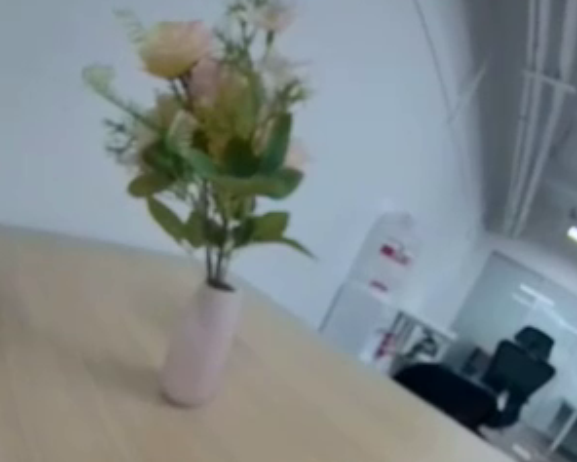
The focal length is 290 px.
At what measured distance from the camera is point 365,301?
1.561m

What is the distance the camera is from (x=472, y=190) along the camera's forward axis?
3.099 metres

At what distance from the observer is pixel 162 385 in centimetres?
26.2

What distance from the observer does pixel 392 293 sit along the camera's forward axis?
1.607 m

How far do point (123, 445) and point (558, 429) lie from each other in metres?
5.801

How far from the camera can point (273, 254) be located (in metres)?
1.180

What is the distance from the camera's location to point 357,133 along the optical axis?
1314mm

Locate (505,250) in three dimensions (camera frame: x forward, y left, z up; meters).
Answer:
(4.217, -3.593, -0.106)

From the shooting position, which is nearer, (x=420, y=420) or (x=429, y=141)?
(x=420, y=420)

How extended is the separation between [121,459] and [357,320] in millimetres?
1510

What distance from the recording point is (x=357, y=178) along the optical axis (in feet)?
4.698

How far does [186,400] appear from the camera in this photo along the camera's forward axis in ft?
0.830

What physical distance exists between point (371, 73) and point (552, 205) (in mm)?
4876

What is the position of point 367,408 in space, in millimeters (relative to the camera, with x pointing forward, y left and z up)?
(391, -121, -274)

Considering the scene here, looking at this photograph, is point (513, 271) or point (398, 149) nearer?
point (398, 149)

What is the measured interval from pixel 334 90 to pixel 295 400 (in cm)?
109.8

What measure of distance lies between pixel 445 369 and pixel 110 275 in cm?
100.8

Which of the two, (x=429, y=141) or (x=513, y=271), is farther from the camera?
(x=513, y=271)

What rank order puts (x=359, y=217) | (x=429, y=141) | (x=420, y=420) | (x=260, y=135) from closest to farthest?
1. (x=260, y=135)
2. (x=420, y=420)
3. (x=359, y=217)
4. (x=429, y=141)

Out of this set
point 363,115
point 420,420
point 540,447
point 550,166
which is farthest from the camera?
point 550,166

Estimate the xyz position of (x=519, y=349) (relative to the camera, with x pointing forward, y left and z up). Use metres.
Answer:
(1.662, -1.729, -0.780)

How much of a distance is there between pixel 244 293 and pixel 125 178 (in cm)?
40.6

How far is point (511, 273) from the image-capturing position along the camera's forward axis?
4.049 m
